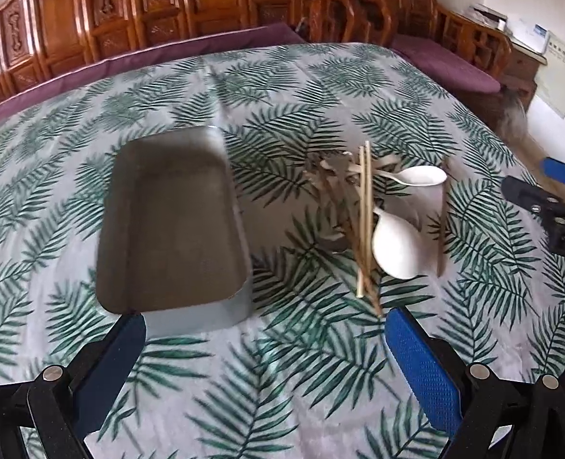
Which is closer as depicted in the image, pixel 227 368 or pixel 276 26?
pixel 227 368

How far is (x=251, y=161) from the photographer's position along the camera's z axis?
348mm

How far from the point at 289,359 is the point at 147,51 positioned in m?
1.174

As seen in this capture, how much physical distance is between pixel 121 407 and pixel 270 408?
11.8 centimetres

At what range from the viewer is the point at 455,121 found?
1.465ft

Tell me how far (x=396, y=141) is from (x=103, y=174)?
0.403m

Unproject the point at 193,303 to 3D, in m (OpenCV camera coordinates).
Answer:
(-0.075, 0.063, 0.238)

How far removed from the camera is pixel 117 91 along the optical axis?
1.570 ft

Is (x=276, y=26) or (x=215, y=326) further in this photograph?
(x=276, y=26)

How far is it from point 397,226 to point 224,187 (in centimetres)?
18.3

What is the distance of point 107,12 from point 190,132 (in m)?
1.119

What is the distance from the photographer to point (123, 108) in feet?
1.424

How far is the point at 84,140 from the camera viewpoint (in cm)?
38.0

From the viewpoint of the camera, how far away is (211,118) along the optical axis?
40.4cm

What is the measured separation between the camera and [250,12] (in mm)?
1002

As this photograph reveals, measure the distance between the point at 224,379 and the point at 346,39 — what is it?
874mm

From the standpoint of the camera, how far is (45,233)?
0.890 feet

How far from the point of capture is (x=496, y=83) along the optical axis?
87.9 centimetres

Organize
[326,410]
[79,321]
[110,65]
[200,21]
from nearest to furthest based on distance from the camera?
[326,410] < [79,321] < [110,65] < [200,21]

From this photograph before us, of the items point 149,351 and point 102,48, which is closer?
point 149,351

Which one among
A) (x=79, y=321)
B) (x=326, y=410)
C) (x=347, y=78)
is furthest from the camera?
(x=347, y=78)

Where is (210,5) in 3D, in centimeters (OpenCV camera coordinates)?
(-28.2, -92.4, 94.0)

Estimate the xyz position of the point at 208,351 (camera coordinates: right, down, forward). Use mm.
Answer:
(-57, 96, 214)
